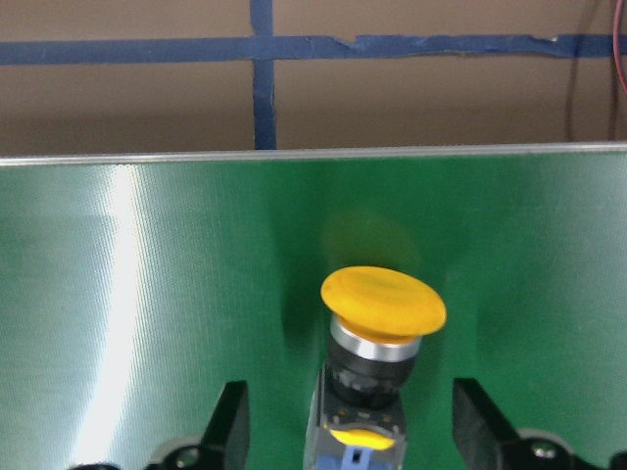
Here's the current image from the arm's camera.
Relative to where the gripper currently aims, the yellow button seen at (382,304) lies 0.9 centimetres to the right and 3.8 centimetres up.
